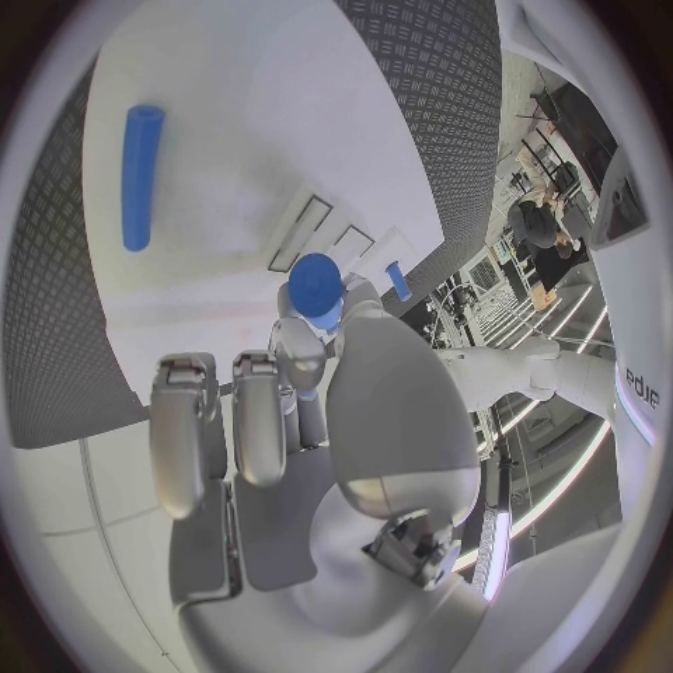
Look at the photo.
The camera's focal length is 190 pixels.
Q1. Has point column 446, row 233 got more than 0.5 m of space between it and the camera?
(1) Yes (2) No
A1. (2)

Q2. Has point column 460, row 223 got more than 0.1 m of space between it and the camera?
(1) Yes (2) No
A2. (1)

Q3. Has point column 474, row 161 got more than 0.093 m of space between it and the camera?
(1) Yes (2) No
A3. (1)

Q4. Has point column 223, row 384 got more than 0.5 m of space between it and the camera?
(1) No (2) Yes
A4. (1)

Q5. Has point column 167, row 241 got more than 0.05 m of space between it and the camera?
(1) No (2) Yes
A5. (2)

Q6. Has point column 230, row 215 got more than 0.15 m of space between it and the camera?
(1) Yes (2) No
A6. (2)

